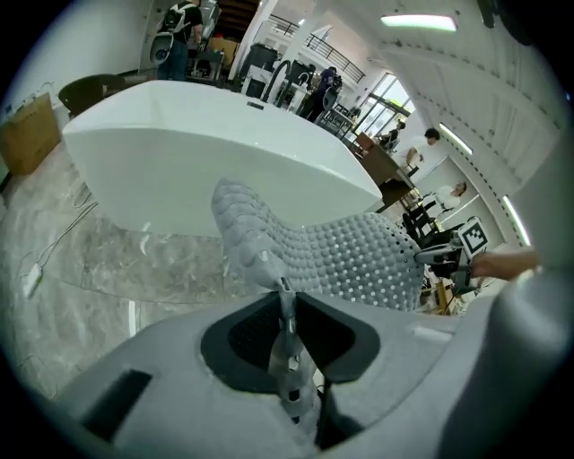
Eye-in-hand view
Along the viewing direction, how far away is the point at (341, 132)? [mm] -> 3053 millimetres.
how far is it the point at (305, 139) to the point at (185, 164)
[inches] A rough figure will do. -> 35 inches.
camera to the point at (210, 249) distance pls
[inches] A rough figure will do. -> 26 inches.
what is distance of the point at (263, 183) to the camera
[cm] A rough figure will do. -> 44 centimetres.
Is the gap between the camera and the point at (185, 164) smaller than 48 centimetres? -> Yes.
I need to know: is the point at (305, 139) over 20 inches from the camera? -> Yes.
